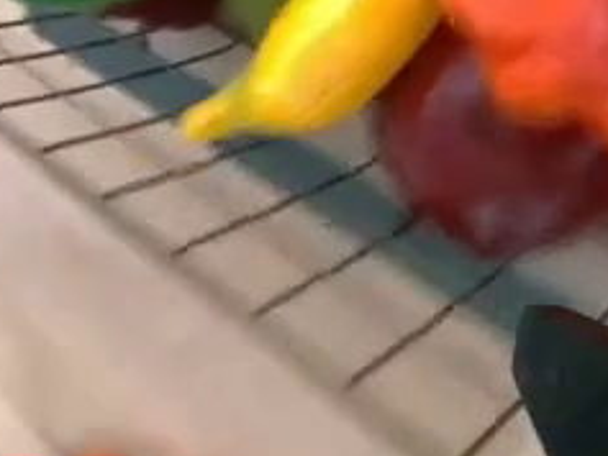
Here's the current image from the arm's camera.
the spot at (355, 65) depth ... 220 mm
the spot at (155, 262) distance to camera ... 372 mm
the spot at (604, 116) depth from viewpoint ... 175 mm
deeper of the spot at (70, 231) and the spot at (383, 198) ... the spot at (70, 231)
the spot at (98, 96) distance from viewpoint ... 388 mm
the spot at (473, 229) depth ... 237 mm
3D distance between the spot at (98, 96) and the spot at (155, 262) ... 87 mm
